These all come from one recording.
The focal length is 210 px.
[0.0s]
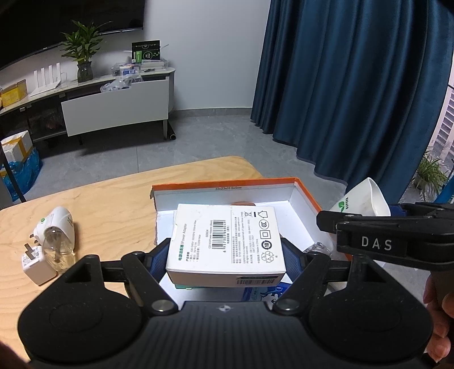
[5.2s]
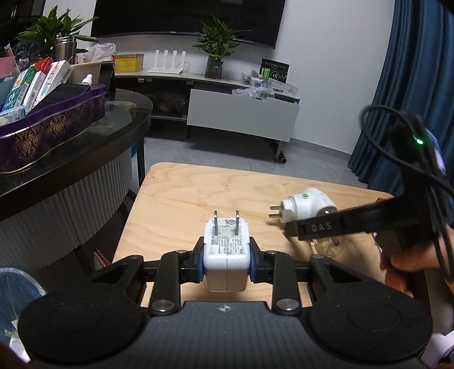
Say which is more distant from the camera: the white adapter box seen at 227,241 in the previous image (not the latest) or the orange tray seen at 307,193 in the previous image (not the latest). The orange tray is deeper.
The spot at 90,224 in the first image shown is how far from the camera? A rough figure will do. About 27 cm from the camera.
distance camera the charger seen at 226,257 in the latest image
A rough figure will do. I'd estimate 12 cm.
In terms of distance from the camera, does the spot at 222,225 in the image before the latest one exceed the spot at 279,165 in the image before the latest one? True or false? False
